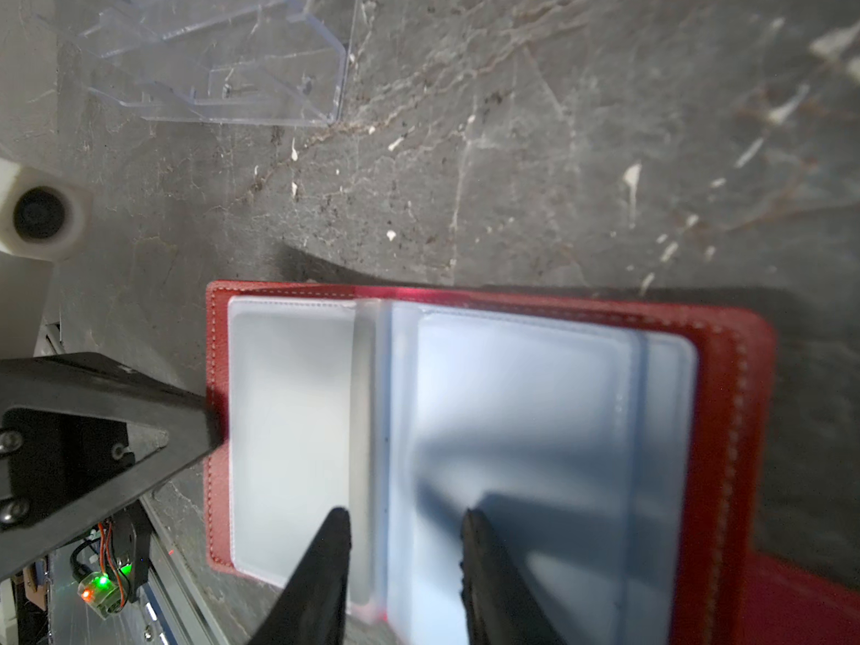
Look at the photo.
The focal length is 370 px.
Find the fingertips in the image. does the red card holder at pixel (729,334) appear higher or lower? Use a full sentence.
The red card holder at pixel (729,334) is higher in the image.
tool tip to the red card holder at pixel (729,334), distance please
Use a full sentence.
The straight-line distance between the gripper tips and the red card holder at pixel (729,334) is 0.080m.
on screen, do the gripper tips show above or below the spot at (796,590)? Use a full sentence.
The gripper tips appear above the spot at (796,590) in the picture.
